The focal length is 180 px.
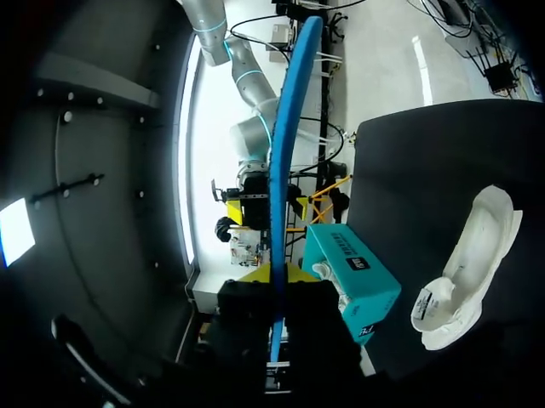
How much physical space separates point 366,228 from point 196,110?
326.7 cm

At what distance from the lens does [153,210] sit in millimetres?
2747

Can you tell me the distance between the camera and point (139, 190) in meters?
2.46

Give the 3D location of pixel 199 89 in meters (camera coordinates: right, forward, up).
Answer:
(-1.436, 2.592, 1.976)

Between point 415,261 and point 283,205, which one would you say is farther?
point 415,261

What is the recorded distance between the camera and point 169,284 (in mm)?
3039

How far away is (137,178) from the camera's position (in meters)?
2.39

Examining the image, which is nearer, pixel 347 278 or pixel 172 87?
pixel 347 278

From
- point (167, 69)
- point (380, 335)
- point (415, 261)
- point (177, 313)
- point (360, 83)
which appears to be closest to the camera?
point (415, 261)

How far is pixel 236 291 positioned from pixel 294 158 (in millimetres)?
3142

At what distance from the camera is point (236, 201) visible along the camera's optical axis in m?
0.25

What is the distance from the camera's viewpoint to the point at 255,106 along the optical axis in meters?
0.42

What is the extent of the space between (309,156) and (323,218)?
111.5 centimetres

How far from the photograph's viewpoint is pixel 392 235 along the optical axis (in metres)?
0.40

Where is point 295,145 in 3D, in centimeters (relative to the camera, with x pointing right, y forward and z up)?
(30.2, 305.9, 92.5)

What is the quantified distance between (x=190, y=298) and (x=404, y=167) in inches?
161.94

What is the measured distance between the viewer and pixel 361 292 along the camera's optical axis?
315mm

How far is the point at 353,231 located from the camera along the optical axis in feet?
2.03

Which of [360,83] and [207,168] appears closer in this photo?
[360,83]

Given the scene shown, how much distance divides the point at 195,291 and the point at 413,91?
4434mm

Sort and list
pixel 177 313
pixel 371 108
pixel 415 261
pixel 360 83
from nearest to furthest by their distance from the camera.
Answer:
pixel 415 261 → pixel 371 108 → pixel 360 83 → pixel 177 313

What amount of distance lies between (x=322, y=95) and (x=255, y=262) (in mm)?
3574

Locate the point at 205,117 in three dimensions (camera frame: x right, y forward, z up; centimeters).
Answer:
(-128.9, 275.2, 142.3)
